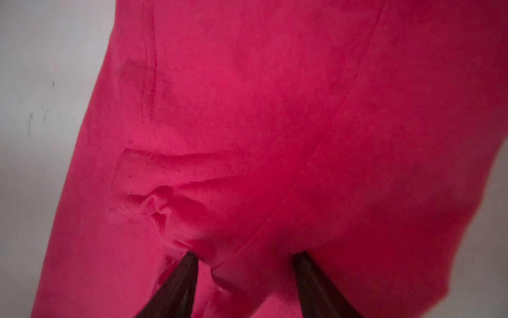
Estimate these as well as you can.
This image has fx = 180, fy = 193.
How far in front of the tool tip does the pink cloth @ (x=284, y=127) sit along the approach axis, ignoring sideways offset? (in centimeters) Around 2.7 cm
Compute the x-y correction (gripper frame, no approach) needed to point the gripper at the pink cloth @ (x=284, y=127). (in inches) Right by 0.8 in and up by 2.3 in
